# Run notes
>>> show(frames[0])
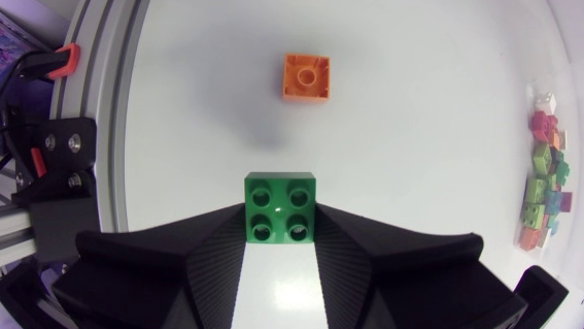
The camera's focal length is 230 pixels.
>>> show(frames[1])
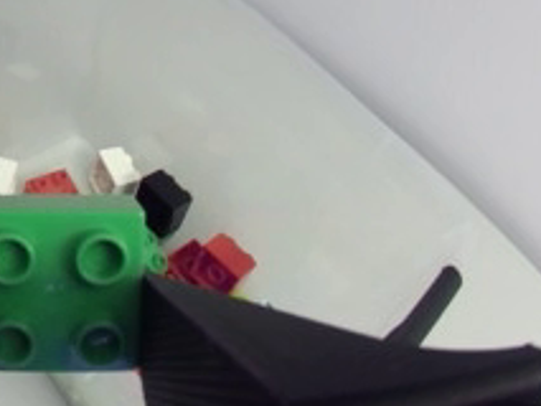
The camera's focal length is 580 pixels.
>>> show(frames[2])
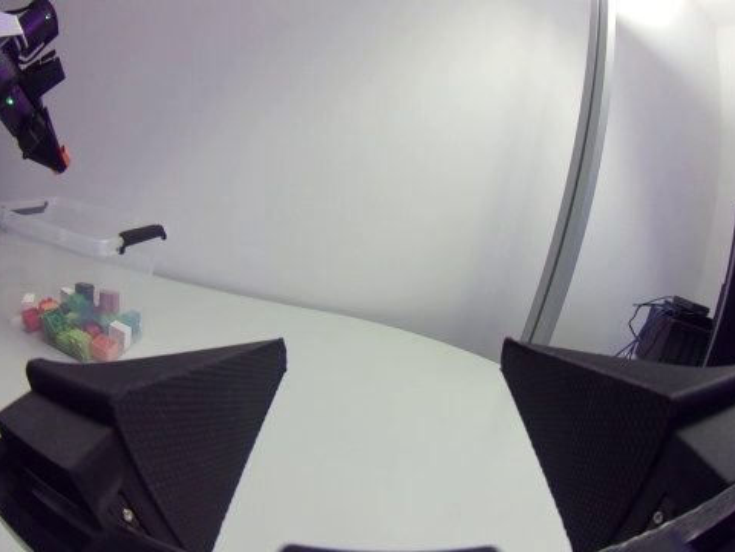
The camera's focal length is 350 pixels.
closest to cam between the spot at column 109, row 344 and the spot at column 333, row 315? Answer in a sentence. The spot at column 109, row 344 is in front.
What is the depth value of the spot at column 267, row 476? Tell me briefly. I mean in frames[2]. 298 millimeters or so.
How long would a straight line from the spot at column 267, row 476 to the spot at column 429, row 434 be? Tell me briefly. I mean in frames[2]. Around 226 millimeters.
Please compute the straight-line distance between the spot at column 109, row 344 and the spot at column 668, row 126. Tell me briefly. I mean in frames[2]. 1740 millimeters
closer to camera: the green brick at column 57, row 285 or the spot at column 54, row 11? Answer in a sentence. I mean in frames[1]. The closer one is the green brick at column 57, row 285.
